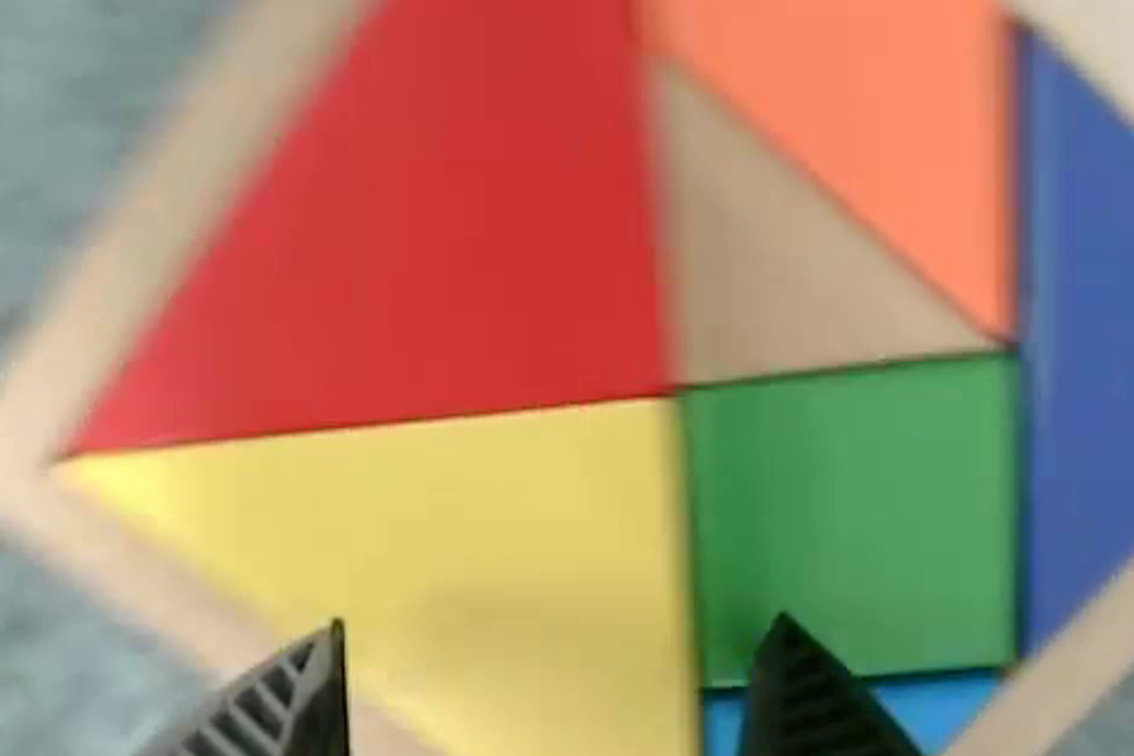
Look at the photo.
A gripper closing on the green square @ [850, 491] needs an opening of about 36 mm.
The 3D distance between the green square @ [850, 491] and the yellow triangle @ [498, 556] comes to 40 mm.
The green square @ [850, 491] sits 121 mm from the camera.
